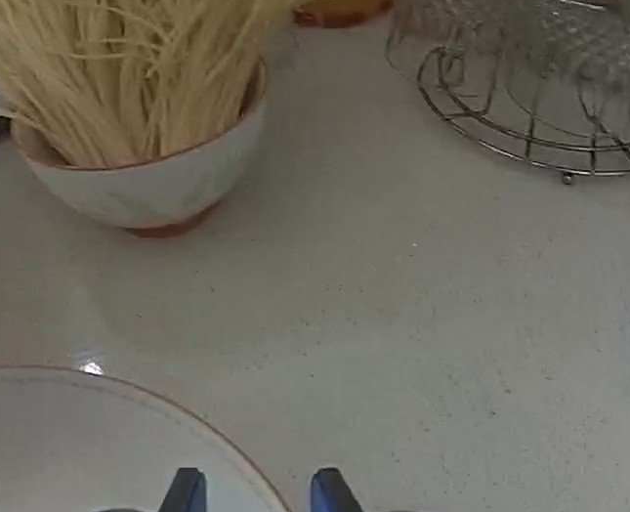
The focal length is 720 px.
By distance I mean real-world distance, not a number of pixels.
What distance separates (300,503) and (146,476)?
81 mm

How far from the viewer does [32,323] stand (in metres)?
0.31

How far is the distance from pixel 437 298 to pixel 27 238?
20.6 cm

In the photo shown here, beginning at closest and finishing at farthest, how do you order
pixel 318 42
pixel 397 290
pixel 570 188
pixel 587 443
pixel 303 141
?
pixel 587 443 < pixel 397 290 < pixel 570 188 < pixel 303 141 < pixel 318 42

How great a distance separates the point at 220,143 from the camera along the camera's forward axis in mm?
285

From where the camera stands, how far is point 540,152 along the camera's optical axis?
0.37m

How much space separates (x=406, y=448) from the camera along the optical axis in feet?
0.84

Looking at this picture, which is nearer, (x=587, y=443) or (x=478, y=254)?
(x=587, y=443)

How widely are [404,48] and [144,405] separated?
1.169 feet

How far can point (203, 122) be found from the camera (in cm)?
31.0

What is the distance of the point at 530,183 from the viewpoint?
1.172ft

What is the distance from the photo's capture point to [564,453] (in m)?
0.25

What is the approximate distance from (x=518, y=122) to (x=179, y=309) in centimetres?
20.3

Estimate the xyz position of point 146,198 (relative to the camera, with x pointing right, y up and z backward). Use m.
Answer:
(-0.069, 0.024, -0.292)

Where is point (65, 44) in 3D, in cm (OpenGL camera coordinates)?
(-11.0, 9.7, -30.2)

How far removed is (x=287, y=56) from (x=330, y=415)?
0.28 meters

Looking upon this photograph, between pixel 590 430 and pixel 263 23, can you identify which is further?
pixel 263 23

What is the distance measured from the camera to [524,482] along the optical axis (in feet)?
0.79

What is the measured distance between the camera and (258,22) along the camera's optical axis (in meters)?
0.32

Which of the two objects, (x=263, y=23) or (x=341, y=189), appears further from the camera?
(x=341, y=189)

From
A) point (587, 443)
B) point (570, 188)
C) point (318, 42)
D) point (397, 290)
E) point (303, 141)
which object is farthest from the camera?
point (318, 42)

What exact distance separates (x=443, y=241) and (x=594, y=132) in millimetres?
110

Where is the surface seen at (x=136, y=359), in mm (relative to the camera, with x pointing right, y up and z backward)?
(-74, -42, -291)
